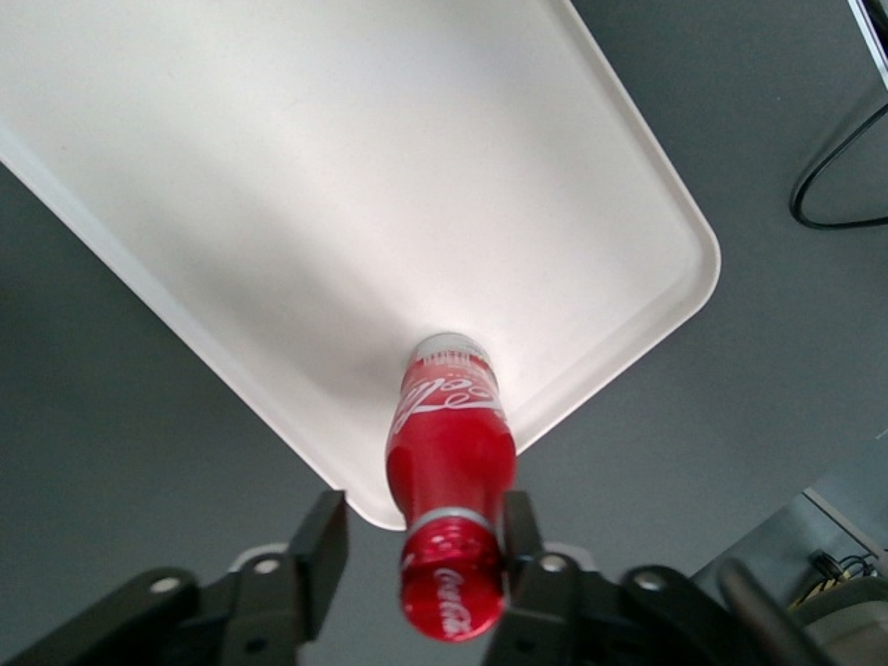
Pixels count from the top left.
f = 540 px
gripper proximity winner the bottle vs the tray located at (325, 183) ... The bottle
